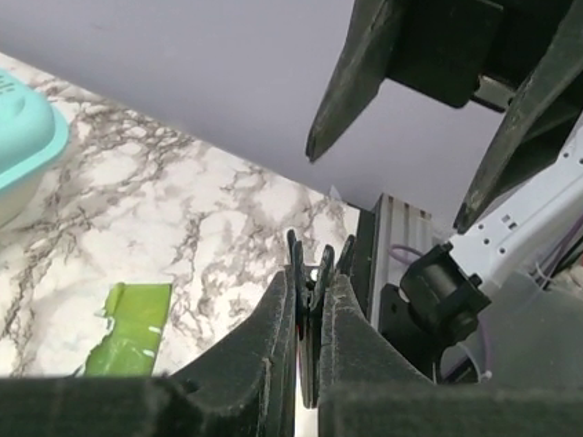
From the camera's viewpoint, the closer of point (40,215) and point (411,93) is point (40,215).
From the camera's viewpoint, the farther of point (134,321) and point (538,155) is point (134,321).
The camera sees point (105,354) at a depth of 289 millimetres.
